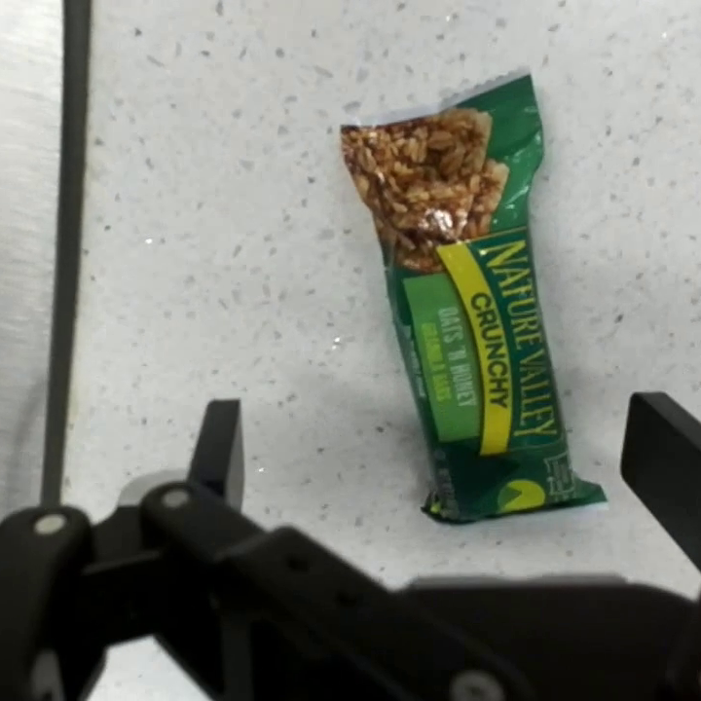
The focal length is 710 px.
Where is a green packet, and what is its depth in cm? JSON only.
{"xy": [442, 166], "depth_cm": 18.9}
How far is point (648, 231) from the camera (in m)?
0.205
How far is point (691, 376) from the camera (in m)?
0.219
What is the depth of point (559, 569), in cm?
24.9
